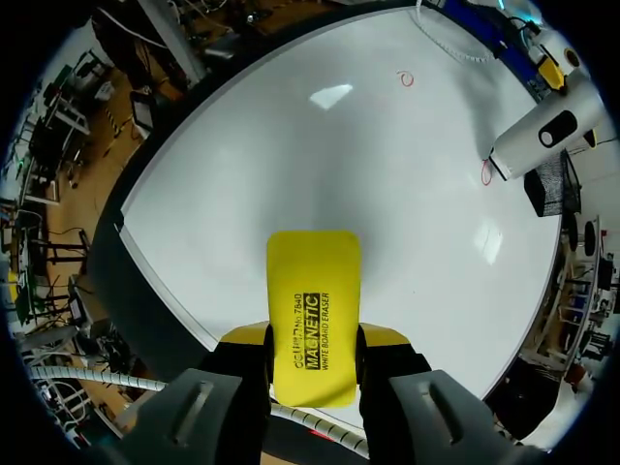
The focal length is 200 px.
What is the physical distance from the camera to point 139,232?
0.167m

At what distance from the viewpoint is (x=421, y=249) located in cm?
17.4

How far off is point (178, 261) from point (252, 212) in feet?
0.298

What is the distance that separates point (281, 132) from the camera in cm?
17.6

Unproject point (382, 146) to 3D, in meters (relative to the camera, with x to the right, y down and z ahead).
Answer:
(0.065, -0.088, 0.178)

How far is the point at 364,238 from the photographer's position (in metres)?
0.173

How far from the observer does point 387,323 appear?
0.556ft

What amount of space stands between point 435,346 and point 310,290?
0.582ft

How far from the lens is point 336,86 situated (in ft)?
0.592

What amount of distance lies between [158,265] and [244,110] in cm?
18.6

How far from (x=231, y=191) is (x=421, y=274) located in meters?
0.193

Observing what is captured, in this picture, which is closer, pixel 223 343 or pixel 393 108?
pixel 223 343

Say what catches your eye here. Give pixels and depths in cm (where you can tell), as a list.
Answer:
- probe (542, 140)
- eraser (312, 314): 9.8 cm

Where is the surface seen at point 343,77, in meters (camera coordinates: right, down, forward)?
(0.033, -0.183, 0.181)

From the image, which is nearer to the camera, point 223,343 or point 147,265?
point 223,343

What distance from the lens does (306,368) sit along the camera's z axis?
87 millimetres

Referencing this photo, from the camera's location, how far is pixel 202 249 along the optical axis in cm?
16.9
